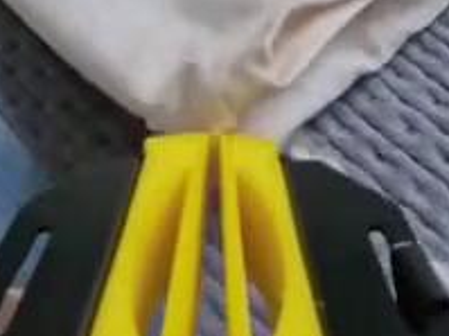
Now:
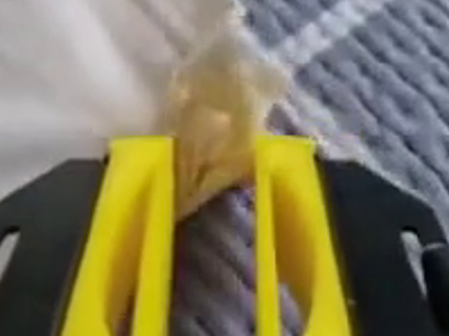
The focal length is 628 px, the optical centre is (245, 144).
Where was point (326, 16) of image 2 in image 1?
out of view
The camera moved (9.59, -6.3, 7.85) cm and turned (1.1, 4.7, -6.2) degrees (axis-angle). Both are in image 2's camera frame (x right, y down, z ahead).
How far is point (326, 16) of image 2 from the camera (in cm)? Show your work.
Same point in image 1: out of view, so can't triangulate
Depth ≈ 19.1 cm
